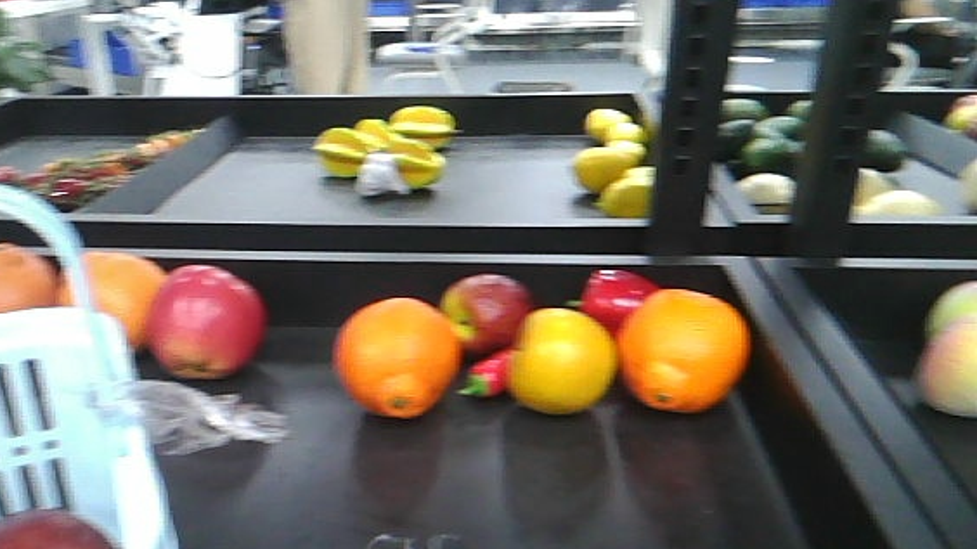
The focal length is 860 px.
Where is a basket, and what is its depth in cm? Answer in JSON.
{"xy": [0, 414], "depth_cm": 49.3}
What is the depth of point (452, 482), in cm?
60.3
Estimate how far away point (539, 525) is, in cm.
55.7
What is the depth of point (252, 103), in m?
1.550
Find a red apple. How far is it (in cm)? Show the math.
Pixel: (205, 328)
Edges: (148, 322), (265, 322)
Size in the image = 265 - 148 = 117 px
Physical size ≈ 9.7 cm
Depth = focal length × physical size / size in the image = 860 × 9.7 / 117 = 71.3 cm
